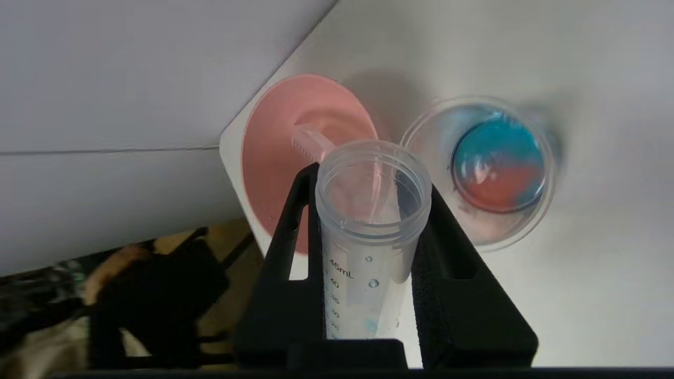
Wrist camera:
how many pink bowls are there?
just one
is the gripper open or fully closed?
partly open, closed around a clear tube
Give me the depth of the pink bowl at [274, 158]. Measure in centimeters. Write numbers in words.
thirty-four centimetres
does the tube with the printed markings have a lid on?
no, its top is open.
